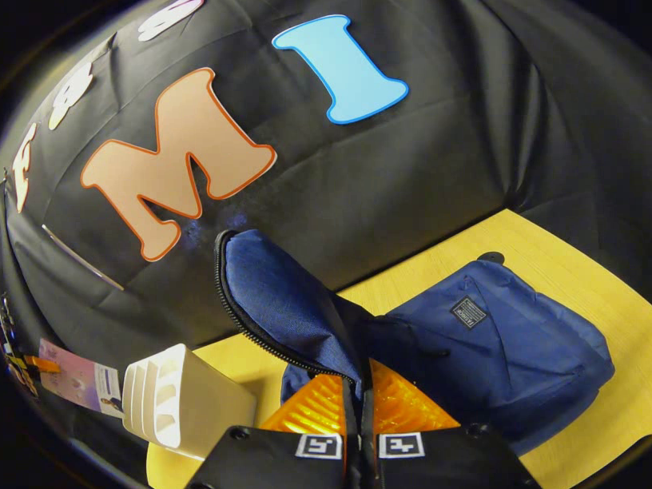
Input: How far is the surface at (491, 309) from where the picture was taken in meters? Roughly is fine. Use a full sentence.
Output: From the viewpoint of this photo, the surface at (491, 309) is 0.27m away.
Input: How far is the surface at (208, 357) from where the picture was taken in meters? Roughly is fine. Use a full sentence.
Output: From the viewpoint of this photo, the surface at (208, 357) is 0.61m away.
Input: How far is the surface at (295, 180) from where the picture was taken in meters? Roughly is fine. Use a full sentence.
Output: From the viewpoint of this photo, the surface at (295, 180) is 0.44m away.
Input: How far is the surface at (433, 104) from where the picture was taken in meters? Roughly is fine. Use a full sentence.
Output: From the viewpoint of this photo, the surface at (433, 104) is 0.37m away.
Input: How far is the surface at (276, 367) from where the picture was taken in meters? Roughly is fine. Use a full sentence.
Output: From the viewpoint of this photo, the surface at (276, 367) is 0.47m away.
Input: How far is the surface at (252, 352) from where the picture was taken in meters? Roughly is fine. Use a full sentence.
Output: From the viewpoint of this photo, the surface at (252, 352) is 0.55m away.
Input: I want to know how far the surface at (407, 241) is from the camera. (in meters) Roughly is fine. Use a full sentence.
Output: The surface at (407, 241) is at a depth of 0.51m.
